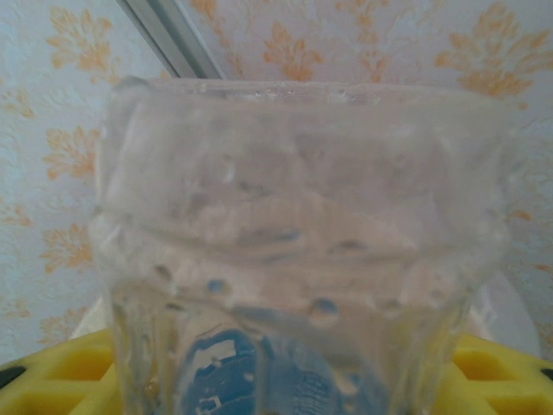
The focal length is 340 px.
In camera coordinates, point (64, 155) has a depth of 30.2 centimeters.
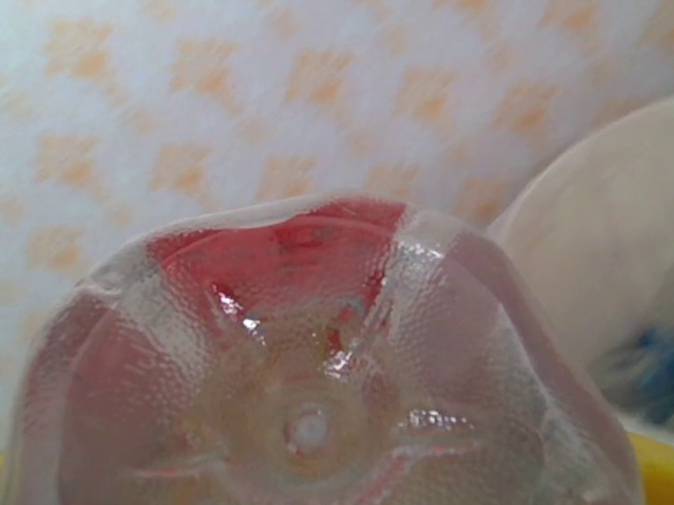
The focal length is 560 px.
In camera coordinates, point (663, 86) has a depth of 49.6 centimeters.
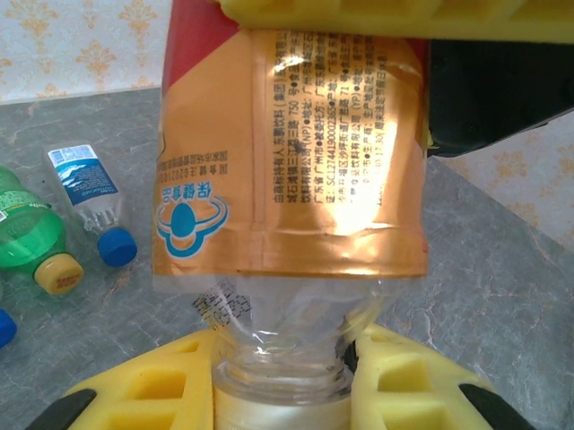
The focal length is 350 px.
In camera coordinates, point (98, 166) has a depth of 35.2 centimeters.
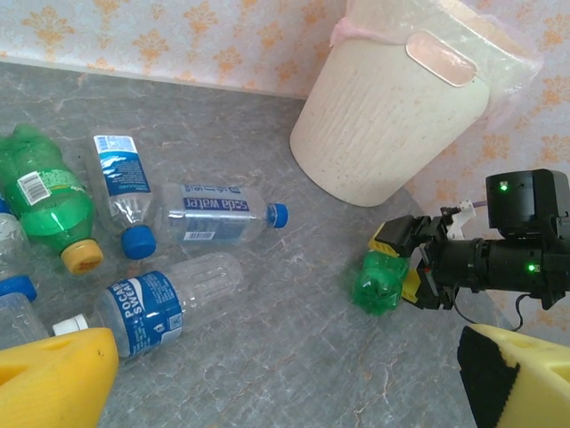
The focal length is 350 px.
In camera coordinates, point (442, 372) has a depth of 45.3 centimeters.
